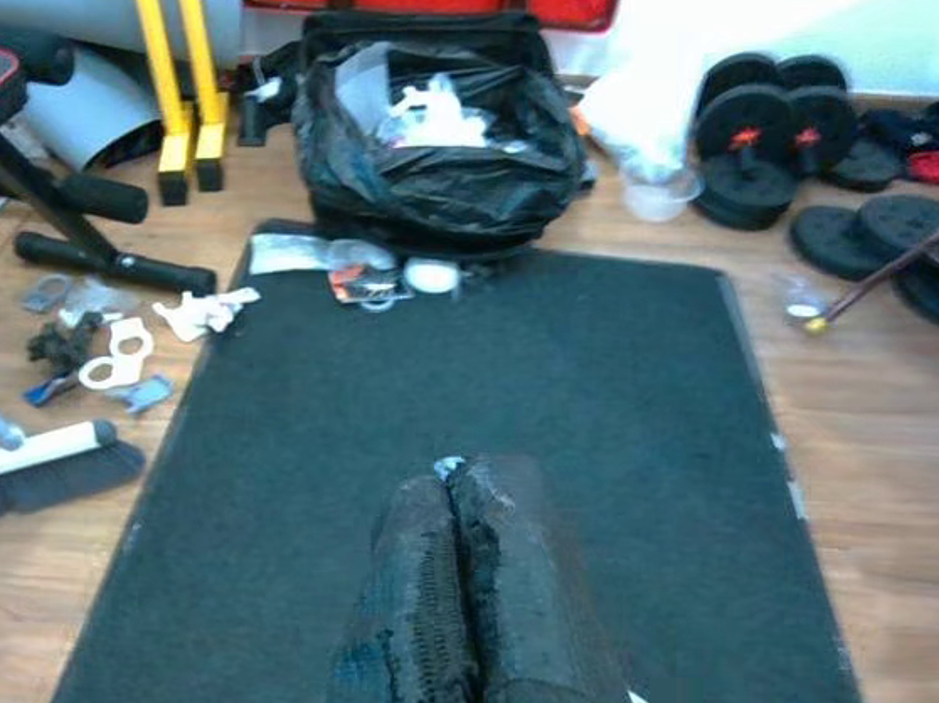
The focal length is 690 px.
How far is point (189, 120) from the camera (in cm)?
141.9
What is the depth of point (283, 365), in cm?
108.5
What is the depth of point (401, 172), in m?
1.114
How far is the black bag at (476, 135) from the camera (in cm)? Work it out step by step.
Real size ≈ 46.8 cm
Edge pixels: (296, 134), (577, 137)
Apparent size = √((577 - 296)² + (137 - 134)²) = 281 px
Distance from the camera = focal length · real size / apparent size = 690 · 46.8 / 281 = 114.9 cm
